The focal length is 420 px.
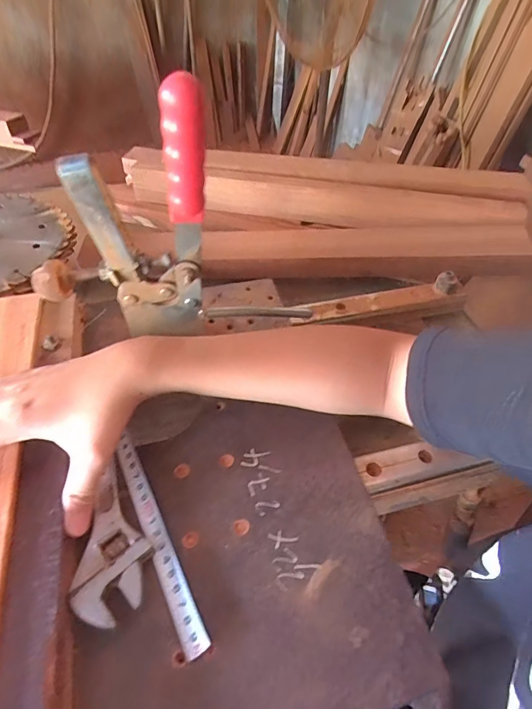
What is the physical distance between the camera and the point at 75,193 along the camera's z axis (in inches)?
10.74

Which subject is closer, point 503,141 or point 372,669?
point 372,669

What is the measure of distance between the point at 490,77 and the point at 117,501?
1.561 m

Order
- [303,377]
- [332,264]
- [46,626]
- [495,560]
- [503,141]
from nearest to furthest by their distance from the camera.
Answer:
[46,626], [495,560], [303,377], [332,264], [503,141]

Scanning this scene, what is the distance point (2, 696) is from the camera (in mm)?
216

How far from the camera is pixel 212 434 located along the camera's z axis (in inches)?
13.90

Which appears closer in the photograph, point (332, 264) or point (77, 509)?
point (77, 509)

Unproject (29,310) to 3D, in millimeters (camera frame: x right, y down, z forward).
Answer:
(-235, -44, 413)

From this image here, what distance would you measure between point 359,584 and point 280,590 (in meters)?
0.052

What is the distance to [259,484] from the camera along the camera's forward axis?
323mm

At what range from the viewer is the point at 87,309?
0.460 metres

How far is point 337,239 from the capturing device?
54.7 cm

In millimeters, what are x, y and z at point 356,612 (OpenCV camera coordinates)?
(58, 165, 266)

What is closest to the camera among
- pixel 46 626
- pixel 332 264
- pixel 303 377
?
pixel 46 626

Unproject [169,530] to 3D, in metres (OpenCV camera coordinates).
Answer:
(-0.069, 0.126, 0.297)

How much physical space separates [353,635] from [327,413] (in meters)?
0.163

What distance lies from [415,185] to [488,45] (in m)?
0.926

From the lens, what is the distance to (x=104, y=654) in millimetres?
251

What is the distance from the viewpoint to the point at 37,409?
28.8 centimetres

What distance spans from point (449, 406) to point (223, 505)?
7.17 inches

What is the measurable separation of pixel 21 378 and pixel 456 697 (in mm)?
374

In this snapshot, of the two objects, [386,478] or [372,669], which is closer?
[372,669]

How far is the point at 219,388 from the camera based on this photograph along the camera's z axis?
0.334 metres
